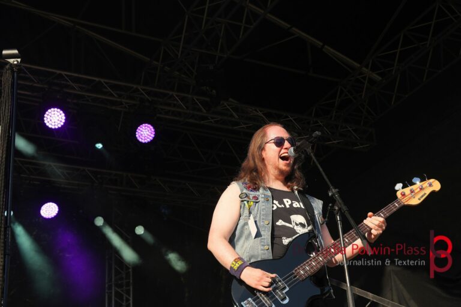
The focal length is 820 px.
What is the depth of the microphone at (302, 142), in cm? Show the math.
Opposite edges: (288, 154), (320, 131)
Real span parallel to the image plane ≈ 18.8 cm
Span in the image = √((320 − 288)² + (154 − 131)²) = 39 px
Distance from the camera = focal length × real span ÷ span in the image = 820 × 18.8 ÷ 39 = 395.3 cm
